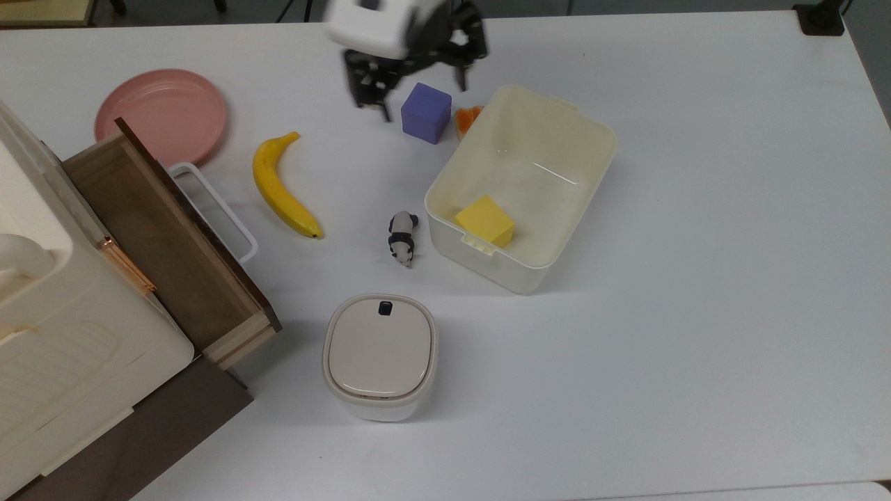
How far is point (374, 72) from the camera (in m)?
0.64
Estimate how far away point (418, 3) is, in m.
0.50
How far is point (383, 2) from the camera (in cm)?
48.6
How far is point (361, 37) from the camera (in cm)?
48.9
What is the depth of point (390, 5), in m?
0.48
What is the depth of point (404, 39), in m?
0.50
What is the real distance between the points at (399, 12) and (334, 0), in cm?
5.6
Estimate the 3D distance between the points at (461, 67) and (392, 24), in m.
0.18
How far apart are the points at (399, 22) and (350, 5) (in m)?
0.04
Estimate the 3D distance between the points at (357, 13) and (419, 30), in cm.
7.5
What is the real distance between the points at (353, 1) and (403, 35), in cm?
4.7
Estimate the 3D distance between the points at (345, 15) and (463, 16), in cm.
15.7
